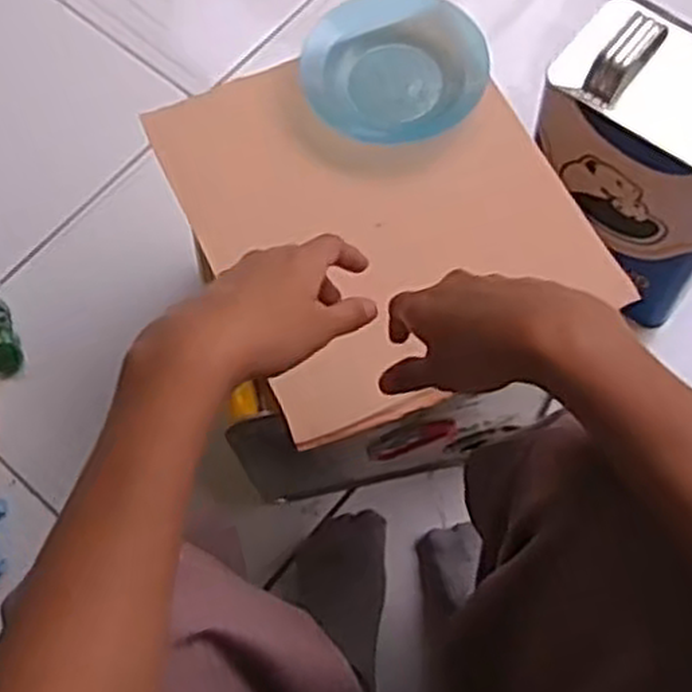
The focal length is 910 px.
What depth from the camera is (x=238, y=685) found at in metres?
0.39

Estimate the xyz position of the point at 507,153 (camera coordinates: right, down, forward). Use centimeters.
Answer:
(11.1, -13.3, 62.7)

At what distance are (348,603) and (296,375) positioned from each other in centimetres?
24.5

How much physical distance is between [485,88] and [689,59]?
0.37 meters

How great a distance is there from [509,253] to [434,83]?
0.433 ft

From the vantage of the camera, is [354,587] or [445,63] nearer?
[445,63]

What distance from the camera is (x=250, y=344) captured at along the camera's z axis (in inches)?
14.48

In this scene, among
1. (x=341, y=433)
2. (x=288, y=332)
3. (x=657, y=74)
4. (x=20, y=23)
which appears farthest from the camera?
(x=20, y=23)

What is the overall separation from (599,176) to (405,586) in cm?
36.6

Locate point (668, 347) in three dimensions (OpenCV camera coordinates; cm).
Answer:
(39.7, 0.2, 111.9)

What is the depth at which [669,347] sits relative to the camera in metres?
1.12

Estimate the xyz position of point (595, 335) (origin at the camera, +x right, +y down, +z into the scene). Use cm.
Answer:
(9.9, -0.4, 35.8)

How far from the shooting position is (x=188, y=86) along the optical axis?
95.8 centimetres

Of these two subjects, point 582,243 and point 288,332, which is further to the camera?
point 582,243

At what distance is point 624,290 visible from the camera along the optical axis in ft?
1.89

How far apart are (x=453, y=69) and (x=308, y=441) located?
0.924ft

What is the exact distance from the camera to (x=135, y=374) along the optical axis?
1.164 feet

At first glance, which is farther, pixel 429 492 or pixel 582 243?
pixel 429 492

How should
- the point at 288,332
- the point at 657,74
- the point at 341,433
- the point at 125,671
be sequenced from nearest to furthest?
the point at 125,671 → the point at 288,332 → the point at 341,433 → the point at 657,74

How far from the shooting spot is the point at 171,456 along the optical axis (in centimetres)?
33.8

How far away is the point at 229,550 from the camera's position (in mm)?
596

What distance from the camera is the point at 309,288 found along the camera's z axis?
1.340ft
